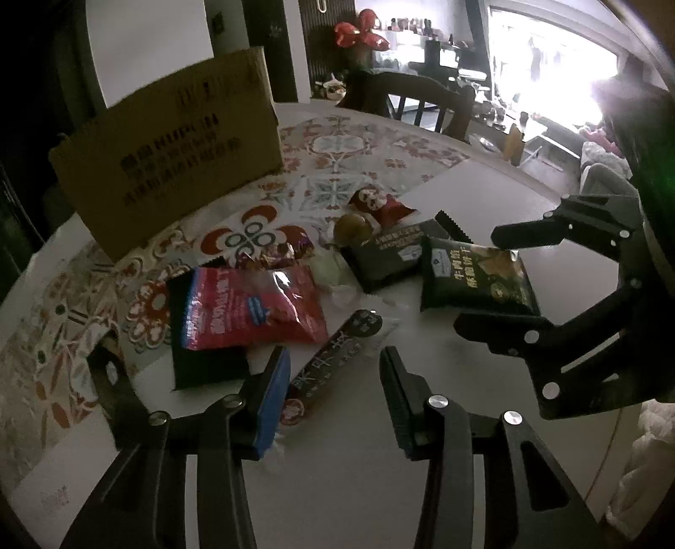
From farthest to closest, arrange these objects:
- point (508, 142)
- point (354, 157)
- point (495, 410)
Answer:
1. point (508, 142)
2. point (354, 157)
3. point (495, 410)

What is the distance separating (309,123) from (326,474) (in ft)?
1.542

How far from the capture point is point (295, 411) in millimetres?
104

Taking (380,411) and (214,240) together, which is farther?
(214,240)

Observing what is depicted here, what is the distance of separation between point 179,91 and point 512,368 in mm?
323

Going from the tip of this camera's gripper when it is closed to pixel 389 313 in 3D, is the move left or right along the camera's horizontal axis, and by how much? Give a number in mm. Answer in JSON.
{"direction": "right", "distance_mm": 30}

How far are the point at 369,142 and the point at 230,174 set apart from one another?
0.187m

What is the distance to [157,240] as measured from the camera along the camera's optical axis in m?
0.223

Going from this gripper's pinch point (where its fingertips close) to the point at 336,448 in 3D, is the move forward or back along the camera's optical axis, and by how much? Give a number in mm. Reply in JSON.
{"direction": "back", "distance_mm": 24}

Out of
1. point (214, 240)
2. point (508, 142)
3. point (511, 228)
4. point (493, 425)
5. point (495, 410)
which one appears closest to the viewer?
point (493, 425)

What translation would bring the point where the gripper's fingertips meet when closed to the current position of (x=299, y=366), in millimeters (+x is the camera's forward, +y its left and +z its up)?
(3, 18, -8)

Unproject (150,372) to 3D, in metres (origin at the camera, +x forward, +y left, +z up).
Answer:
(0.134, 0.122, -0.057)

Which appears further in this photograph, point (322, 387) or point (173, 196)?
point (173, 196)

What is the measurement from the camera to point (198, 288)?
0.456ft

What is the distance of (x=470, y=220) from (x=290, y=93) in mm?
2925

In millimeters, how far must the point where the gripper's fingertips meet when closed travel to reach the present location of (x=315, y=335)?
15

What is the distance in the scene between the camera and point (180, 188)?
21.5cm

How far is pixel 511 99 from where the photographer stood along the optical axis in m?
2.596

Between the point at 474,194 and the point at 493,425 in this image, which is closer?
the point at 493,425

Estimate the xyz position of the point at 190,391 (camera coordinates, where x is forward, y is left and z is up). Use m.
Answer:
(0.127, 0.084, -0.061)

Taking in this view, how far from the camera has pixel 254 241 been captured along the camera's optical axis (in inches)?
7.91

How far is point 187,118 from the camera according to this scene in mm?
170

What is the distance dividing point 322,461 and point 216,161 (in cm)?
26.6

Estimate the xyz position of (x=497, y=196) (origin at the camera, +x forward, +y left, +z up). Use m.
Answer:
(0.221, -0.171, 0.095)

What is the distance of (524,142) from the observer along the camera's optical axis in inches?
46.41

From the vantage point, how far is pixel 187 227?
22.7 cm

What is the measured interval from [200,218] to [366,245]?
6.91 inches
